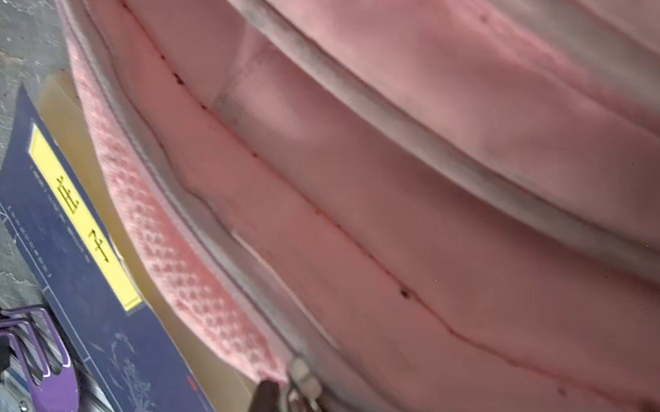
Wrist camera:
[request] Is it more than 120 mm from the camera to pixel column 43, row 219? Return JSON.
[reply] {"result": true}
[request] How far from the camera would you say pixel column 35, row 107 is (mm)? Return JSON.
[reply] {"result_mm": 193}
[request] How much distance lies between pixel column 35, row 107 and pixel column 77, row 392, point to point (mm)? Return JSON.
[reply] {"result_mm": 189}
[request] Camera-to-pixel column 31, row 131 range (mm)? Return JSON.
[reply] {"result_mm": 196}
